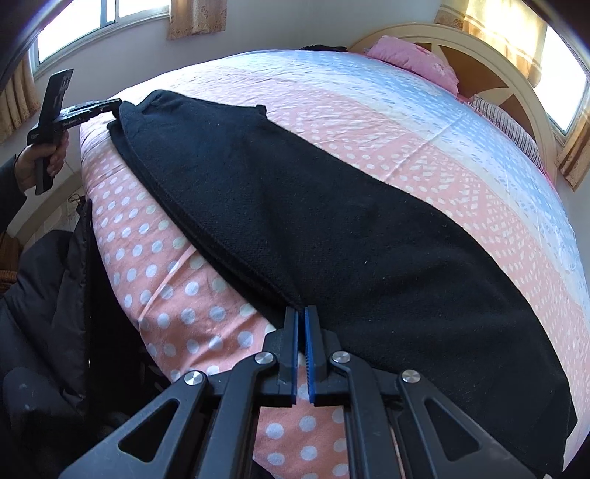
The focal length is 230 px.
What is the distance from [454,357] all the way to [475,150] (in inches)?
19.60

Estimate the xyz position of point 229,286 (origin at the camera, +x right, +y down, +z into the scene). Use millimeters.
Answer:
(-44, 22, 142)

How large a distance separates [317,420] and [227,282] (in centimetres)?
10.2

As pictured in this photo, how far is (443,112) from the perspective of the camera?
1.571 ft

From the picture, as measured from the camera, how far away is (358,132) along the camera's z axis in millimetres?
275

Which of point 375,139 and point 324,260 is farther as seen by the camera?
point 375,139

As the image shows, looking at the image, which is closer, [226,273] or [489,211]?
[226,273]

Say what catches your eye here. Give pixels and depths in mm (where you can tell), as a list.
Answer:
- dark jacket-like garment (48,313)
- bed (387,147): 260 mm
- black pants (332,236): 156 mm

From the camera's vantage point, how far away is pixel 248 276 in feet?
0.446

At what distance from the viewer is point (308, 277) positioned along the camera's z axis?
0.139m

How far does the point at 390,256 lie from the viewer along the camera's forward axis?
14.9cm

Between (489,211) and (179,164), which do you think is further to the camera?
(489,211)

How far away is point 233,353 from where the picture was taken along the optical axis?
120 millimetres

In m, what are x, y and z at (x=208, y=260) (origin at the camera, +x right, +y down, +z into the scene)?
(-0.061, 0.005, 0.147)

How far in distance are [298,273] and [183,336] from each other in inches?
3.30

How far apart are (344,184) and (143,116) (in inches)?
12.37

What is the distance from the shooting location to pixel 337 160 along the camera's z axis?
20.8 centimetres

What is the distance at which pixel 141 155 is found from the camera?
0.187 meters
